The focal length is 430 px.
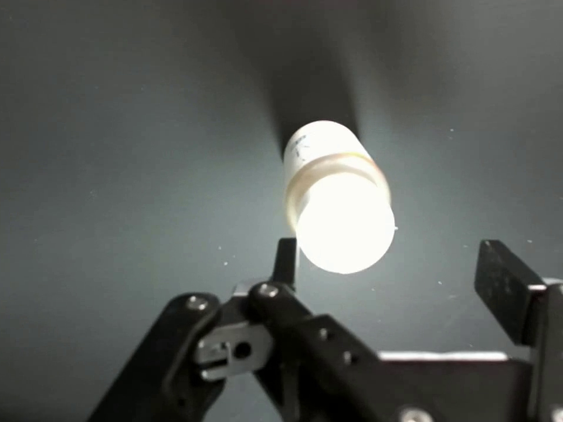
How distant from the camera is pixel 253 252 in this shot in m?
0.304

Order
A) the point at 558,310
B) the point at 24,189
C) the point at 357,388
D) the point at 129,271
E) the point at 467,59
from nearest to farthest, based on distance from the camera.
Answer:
the point at 357,388, the point at 558,310, the point at 467,59, the point at 24,189, the point at 129,271

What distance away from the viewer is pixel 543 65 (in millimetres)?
253

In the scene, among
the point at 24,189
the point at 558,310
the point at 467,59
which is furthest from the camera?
the point at 24,189

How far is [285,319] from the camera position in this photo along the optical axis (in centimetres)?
10.5

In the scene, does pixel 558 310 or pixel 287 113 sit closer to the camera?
pixel 558 310

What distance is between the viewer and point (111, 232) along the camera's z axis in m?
0.297

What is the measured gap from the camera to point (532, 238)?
30.1cm

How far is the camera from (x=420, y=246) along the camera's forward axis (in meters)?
0.303

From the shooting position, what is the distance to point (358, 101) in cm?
26.2

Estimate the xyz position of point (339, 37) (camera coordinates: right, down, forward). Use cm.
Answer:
(3.4, -10.1, 24.8)

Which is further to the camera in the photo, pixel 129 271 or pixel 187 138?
pixel 129 271

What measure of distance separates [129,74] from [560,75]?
0.855 ft

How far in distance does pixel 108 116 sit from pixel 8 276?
0.139 meters

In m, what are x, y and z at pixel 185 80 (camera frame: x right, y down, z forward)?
(-0.056, -0.077, 0.258)

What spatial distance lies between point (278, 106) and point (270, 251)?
10.1 centimetres

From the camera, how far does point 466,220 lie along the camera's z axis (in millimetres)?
295

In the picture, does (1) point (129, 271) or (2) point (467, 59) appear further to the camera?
(1) point (129, 271)

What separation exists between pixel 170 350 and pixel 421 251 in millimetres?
243

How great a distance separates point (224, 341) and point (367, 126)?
191 millimetres

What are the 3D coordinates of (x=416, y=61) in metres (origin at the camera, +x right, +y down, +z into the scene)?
(0.081, -0.090, 0.253)

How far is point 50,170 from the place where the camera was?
28.0 centimetres

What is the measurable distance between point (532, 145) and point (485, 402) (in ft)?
0.799
